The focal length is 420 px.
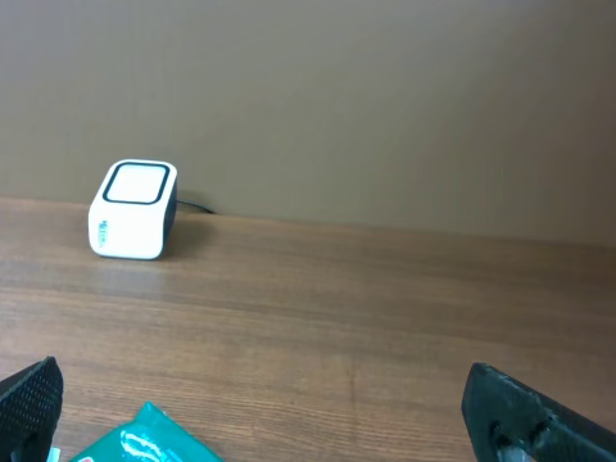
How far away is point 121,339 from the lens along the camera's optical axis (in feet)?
1.18

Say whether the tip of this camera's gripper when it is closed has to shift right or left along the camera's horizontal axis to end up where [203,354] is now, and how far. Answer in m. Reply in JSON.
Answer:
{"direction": "left", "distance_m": 0.081}

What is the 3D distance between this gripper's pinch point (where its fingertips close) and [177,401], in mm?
252

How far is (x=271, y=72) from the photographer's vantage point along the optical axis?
1.807 ft

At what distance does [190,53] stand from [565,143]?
526 millimetres

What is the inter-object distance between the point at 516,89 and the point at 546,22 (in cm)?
8.0

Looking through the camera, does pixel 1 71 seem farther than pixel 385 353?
Yes

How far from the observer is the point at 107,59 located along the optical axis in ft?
1.74

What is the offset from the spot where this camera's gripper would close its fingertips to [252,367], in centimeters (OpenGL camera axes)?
(-3.8, -8.2, -25.8)

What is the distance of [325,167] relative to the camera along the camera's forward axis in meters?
0.61

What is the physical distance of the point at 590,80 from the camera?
57.6cm

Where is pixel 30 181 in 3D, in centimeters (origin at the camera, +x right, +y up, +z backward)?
(-43.1, 7.7, -60.0)

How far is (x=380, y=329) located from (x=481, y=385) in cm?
34.1

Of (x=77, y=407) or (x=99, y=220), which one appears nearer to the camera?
(x=77, y=407)

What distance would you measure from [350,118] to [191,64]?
227 millimetres

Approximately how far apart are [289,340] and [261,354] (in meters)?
0.03

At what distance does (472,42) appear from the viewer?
54.8cm

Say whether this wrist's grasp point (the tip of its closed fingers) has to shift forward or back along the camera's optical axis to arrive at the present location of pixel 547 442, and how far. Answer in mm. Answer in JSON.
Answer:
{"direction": "back", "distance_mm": 21}

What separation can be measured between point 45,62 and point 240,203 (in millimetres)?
332

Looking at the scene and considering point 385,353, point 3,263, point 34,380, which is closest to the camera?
point 34,380

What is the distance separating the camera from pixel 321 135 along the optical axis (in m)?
0.59

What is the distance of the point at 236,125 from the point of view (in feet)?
1.90

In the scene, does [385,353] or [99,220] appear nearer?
[385,353]

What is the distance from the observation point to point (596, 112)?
1.951ft

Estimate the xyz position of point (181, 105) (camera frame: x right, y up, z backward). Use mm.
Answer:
(-176, 174, -563)

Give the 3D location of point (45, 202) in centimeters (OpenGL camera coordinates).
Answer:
(-40.6, 4.5, -60.2)

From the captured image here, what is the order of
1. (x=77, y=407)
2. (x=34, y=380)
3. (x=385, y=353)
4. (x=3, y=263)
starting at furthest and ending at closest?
(x=3, y=263)
(x=385, y=353)
(x=77, y=407)
(x=34, y=380)
